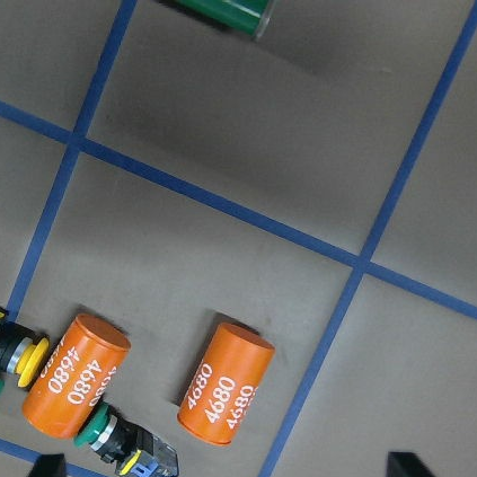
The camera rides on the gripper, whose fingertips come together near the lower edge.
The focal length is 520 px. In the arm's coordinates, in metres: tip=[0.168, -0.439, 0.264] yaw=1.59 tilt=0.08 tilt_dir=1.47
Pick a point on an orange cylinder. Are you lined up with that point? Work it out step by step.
Orange cylinder: pixel (87, 358)
Spot straight below the gripper: (181, 308)
Error right in the picture ≈ -0.068 m
Error up in the picture ≈ -0.024 m
Picture right, in the arm's axes = (cos(yaw), sin(yaw)) = (cos(1.59), sin(1.59)) = (-0.019, 1.000)
Picture up, in the arm's axes = (-sin(yaw), cos(yaw)) = (-1.000, -0.019)
Move = error right * picture right + error up * picture up = -0.068 * (-0.019, 1.000) + (-0.024) * (-1.000, -0.019) = (0.025, -0.068) m
Target = tip + move = (0.168, -0.439) + (0.025, -0.068) = (0.193, -0.507) m
Distance to move = sqrt(0.025^2 + (-0.068)^2) = 0.072 m
Lined up (within 0.02 m)? 0.072 >= 0.02, so no
